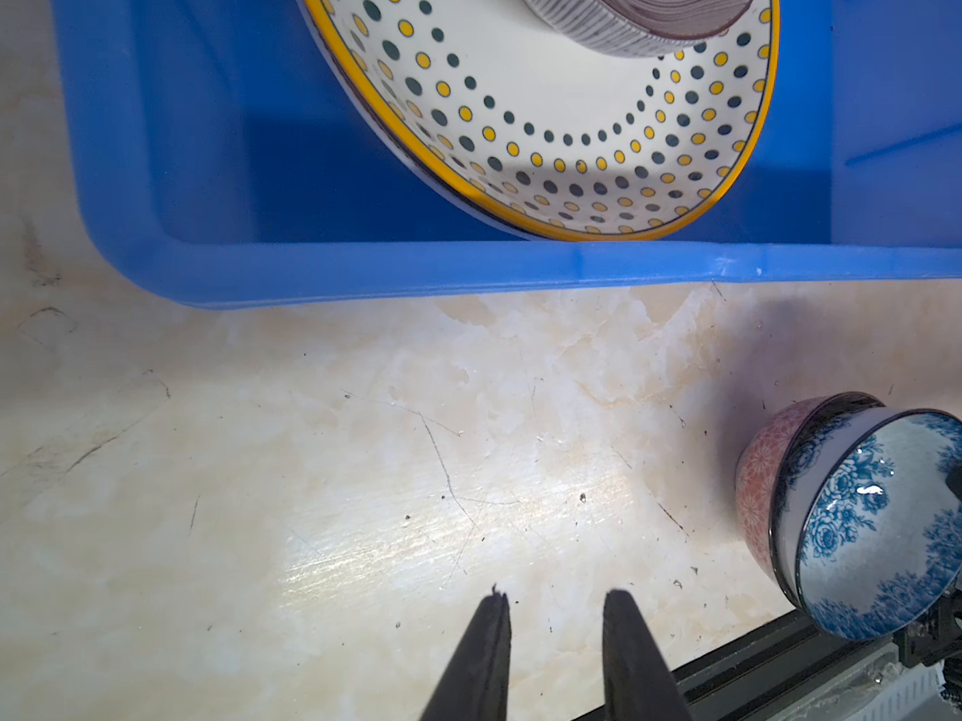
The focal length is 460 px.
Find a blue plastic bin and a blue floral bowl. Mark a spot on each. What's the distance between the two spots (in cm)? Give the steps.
Blue plastic bin: at (852, 149), depth ≈ 29.4 cm
Blue floral bowl: at (875, 524), depth ≈ 27.1 cm
Gap in the image plane ≈ 21.7 cm
Depth gap = 29.4 - 27.1 = 2.3 cm
Total distance = √(gap in the image plane² + depth gap²) = √(21.7² + 2.3²) = 21.8 cm
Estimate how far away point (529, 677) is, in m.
0.246
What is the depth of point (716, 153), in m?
0.207
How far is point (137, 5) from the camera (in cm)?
9.3
